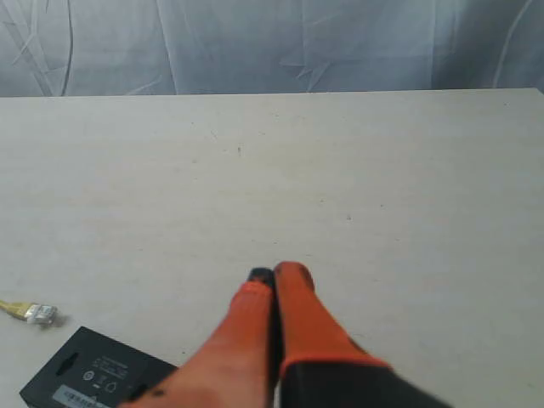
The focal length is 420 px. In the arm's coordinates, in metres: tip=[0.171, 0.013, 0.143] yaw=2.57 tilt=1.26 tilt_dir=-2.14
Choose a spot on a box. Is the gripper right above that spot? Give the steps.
Box: at (89, 374)
Spot straight below the gripper: below the image
Error right in the image ≈ -0.115 m
Error up in the image ≈ 0.064 m
Image right, in the arm's axes = (cos(yaw), sin(yaw)) = (cos(2.57), sin(2.57)) = (-0.841, 0.541)
Image up, in the arm's axes = (-sin(yaw), cos(yaw)) = (-0.541, -0.841)
Move = error right × image right + error up × image up = -0.115 × (-0.841, 0.541) + 0.064 × (-0.541, -0.841) = (0.062, -0.116) m
Goal = tip + move = (0.171, 0.013) + (0.062, -0.116) = (0.233, -0.103) m
Length of the move = √(0.062² + (-0.116)²) = 0.132 m
Lined up (within 0.02 m)? 0.132 ≥ 0.02, so no
